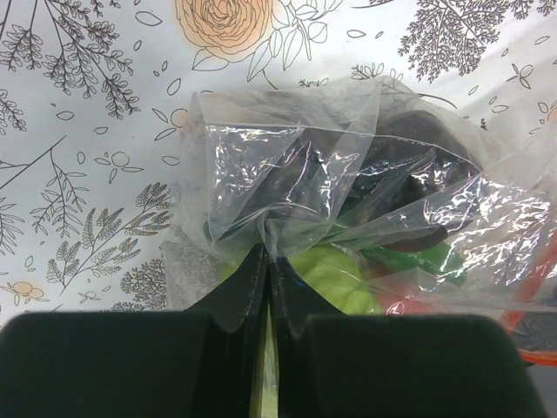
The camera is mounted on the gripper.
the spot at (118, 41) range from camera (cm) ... 14
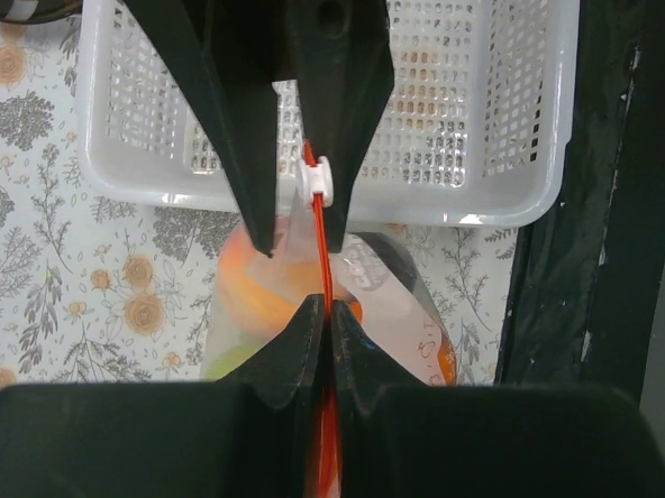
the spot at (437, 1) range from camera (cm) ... 41
